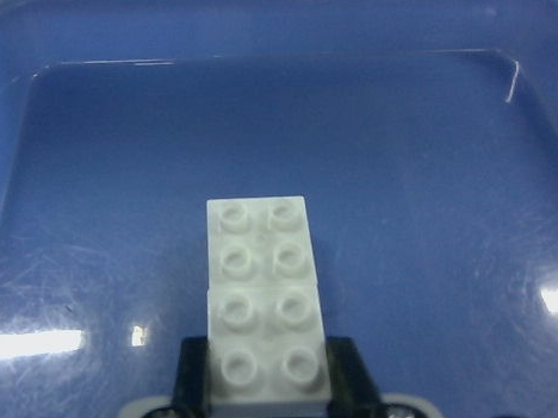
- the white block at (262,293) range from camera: 16 cm.
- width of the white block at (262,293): 3 cm.
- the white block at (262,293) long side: 7 cm.
